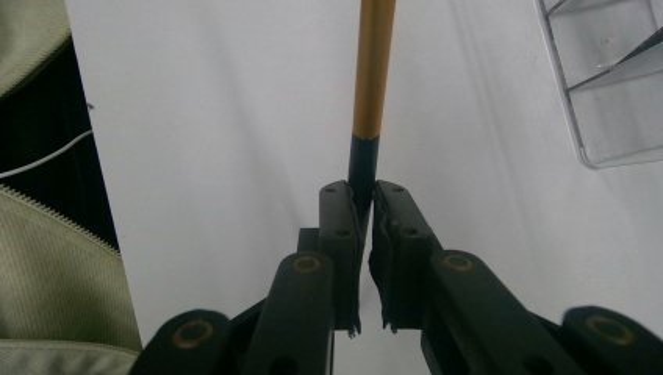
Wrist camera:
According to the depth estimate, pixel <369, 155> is 9.4 cm from the camera.
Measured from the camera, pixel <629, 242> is 17.4 cm away.
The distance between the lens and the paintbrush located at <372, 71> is 7.8 cm.
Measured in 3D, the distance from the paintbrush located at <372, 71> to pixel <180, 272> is 14.1 cm.
